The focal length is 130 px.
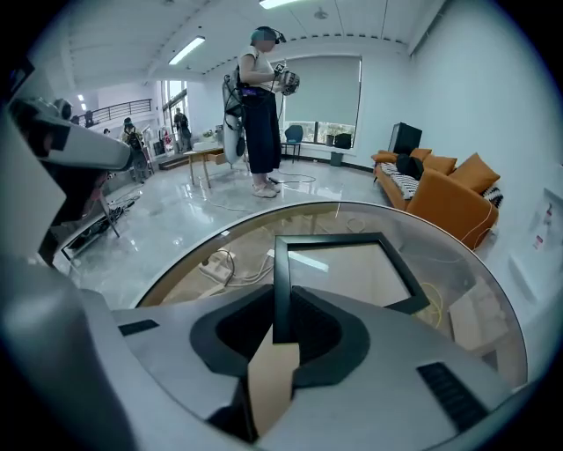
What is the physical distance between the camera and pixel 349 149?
8.148ft

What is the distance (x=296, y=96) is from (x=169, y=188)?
125.39 inches

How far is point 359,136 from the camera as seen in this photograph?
224.5 centimetres

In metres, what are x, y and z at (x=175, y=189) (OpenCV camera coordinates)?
(-1.493, -0.419, 1.516)

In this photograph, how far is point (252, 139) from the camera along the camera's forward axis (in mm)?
933

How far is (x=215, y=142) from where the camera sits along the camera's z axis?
1473 millimetres

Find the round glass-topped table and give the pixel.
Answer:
(457,264)

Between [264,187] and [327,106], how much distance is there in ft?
8.479

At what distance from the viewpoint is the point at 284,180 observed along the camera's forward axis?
5.646 feet

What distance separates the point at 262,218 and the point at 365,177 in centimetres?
249.3

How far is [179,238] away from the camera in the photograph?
779 mm

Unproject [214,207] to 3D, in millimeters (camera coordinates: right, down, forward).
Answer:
(-631, -116, 1120)

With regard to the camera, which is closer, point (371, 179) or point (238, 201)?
point (238, 201)

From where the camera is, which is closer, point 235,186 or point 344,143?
point 235,186

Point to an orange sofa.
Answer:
(449, 189)

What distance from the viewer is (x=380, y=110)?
5.806 ft

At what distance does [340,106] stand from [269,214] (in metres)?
3.283

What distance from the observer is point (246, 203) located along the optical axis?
3.839 ft

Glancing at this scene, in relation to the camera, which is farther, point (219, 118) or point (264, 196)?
point (219, 118)
